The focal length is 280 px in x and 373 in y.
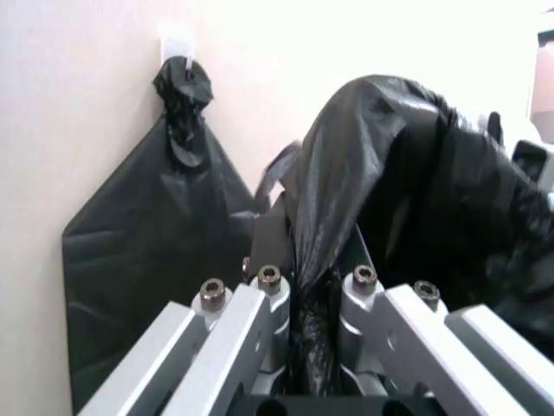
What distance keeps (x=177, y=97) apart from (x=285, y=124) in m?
0.255

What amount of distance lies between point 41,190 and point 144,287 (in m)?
0.147

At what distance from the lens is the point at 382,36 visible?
0.849 meters

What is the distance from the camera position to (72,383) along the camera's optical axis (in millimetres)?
336

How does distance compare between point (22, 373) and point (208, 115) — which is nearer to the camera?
point (22, 373)

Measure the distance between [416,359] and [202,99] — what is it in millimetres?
392

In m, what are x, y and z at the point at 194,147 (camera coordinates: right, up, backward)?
(-0.123, 0.070, -0.425)

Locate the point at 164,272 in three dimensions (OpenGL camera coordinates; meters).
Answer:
(-0.161, -0.069, -0.407)

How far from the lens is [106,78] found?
358mm

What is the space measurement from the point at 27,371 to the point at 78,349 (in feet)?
0.166

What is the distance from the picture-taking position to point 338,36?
2.301ft

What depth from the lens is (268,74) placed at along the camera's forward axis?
549mm

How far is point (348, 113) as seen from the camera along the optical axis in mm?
113

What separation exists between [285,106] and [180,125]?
0.252m

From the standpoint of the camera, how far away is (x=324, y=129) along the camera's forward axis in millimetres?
115

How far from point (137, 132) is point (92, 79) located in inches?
2.72

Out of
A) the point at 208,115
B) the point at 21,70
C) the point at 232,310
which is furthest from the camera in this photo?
the point at 208,115

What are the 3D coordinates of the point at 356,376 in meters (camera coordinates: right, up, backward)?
(0.027, -0.041, -0.093)

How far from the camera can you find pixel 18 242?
307 millimetres

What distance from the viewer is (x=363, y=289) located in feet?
0.285

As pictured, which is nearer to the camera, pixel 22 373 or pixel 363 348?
pixel 363 348

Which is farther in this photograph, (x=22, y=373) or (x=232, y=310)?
(x=22, y=373)

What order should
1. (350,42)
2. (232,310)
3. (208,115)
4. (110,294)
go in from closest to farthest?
(232,310), (110,294), (208,115), (350,42)
